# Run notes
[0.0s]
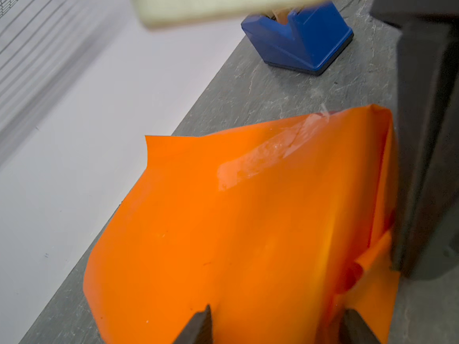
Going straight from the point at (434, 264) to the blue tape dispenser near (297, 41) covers 0.26 metres.
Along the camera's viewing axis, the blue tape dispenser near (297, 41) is 0.29 metres out.
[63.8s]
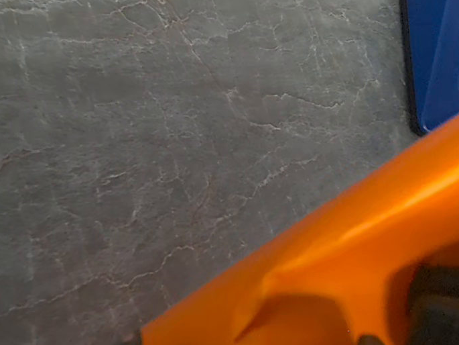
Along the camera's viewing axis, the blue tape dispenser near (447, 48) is 0.36 metres out.
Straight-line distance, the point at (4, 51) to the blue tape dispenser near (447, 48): 0.33 metres.
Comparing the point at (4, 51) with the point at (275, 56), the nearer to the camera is the point at (4, 51).
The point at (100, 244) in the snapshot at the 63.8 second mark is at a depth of 0.21 metres.
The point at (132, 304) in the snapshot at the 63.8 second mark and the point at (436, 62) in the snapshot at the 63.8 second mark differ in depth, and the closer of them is the point at (132, 304) in the snapshot at the 63.8 second mark.
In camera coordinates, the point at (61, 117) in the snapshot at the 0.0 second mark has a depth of 0.49 metres.
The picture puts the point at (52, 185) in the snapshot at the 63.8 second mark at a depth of 0.20 metres.
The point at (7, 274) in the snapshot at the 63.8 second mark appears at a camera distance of 0.18 metres.
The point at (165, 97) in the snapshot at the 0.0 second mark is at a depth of 0.56 metres.
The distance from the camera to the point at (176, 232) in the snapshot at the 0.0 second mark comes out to 0.16 metres.
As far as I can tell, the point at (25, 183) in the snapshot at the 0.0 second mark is 0.48 metres from the camera.
